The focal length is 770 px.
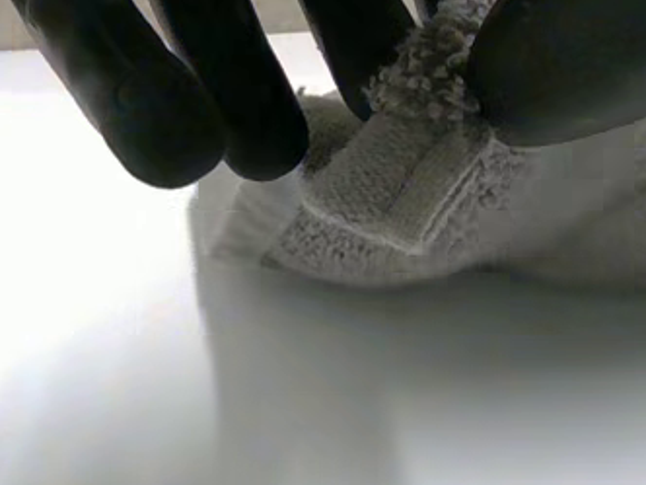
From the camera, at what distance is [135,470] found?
0.23 m

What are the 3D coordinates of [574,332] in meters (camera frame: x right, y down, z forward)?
(0.089, 0.031, 0.264)

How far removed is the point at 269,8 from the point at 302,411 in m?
0.55

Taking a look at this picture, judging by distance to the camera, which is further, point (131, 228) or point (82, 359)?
point (131, 228)

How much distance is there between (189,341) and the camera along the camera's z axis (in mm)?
278

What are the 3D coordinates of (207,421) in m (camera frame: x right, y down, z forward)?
(-0.035, 0.055, 0.243)

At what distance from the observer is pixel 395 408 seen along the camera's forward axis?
241mm

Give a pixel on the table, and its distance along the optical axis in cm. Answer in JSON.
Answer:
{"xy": [154, 452], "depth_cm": 23.5}

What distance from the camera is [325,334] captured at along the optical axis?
10.79 inches

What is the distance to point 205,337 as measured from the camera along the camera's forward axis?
27.9 cm

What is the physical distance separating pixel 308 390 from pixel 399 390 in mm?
29

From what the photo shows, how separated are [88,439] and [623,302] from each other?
18.9 cm

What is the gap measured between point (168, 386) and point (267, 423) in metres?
0.04

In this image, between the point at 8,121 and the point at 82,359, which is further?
the point at 8,121

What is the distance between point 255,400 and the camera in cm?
24.9

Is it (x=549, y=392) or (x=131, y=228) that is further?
(x=131, y=228)

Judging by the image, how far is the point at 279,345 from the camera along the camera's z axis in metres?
0.27

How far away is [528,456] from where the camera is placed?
0.723 ft
